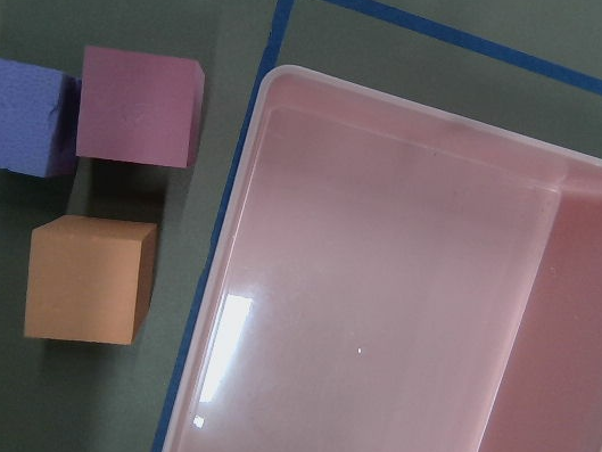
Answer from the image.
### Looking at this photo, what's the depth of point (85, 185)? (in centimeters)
Roughly 34.5 cm.

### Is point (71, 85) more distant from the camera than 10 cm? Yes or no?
Yes

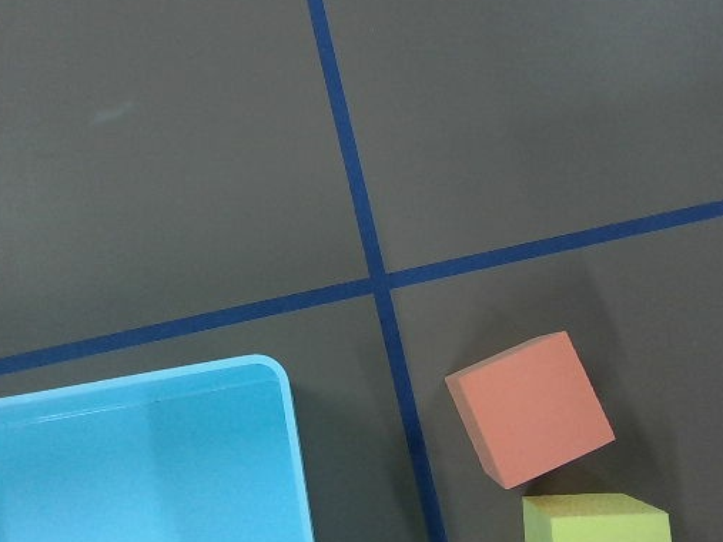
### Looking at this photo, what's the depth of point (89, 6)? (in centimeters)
Roughly 43.5 cm.

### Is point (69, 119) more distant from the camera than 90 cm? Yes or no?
No

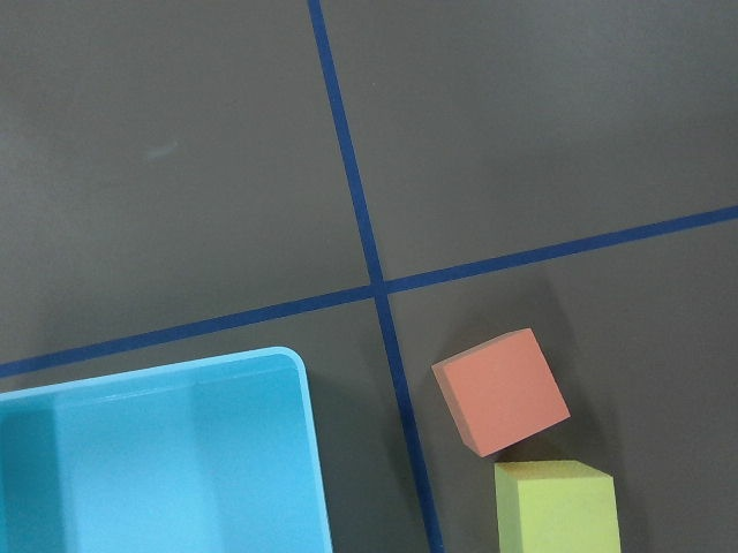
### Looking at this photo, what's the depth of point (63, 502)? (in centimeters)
Roughly 37.9 cm.

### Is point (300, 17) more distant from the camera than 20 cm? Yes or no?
Yes

